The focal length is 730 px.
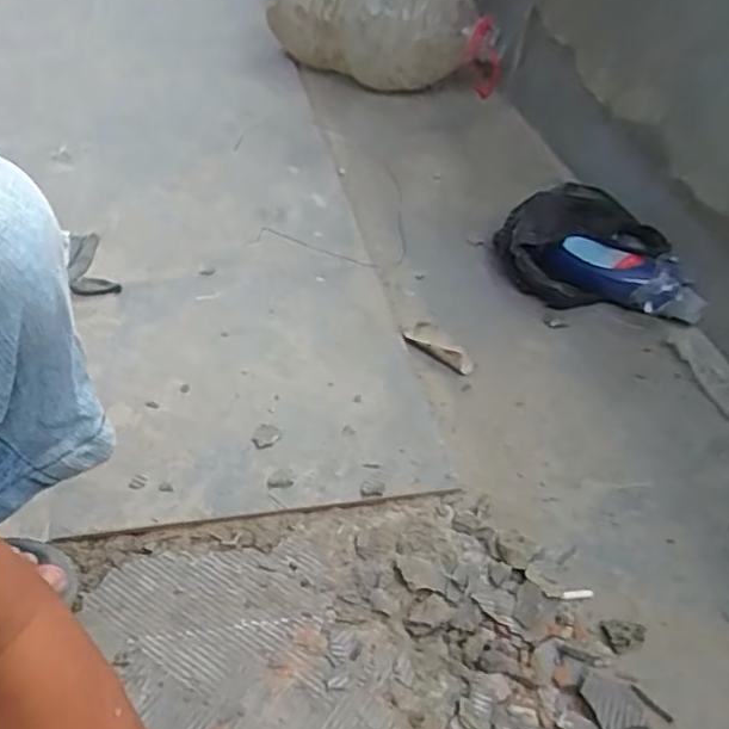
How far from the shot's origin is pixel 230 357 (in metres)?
0.846

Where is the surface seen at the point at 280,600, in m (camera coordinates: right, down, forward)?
(-0.073, 0.207, 0.622)

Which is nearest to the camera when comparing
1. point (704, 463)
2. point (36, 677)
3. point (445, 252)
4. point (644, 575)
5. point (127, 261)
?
point (36, 677)

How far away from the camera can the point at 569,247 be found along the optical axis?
3.323 feet

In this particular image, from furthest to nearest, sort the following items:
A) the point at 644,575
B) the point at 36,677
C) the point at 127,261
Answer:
the point at 127,261 > the point at 644,575 > the point at 36,677

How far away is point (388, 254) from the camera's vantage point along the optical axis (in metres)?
1.082

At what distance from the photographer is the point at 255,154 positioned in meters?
1.222

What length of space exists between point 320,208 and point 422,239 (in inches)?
6.28

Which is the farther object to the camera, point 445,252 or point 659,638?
point 445,252

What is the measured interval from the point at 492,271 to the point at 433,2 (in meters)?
0.563

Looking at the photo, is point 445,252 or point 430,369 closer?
point 430,369

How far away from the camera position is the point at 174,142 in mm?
1219

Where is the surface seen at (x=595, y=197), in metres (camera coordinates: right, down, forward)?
(0.311, -0.224, 1.042)

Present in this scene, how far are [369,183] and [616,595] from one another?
2.518ft

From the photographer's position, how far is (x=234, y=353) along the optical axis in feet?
2.796

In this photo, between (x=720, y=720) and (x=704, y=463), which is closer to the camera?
(x=720, y=720)

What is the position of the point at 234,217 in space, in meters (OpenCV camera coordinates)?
(-0.190, -0.210, 1.067)

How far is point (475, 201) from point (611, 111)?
22.8 centimetres

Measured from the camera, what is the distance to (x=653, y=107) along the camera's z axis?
1.098 meters

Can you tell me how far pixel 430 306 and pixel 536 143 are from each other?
0.504 metres

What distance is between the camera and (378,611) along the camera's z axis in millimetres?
624

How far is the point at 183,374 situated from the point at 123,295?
0.168m

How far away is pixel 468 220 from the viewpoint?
3.749 ft
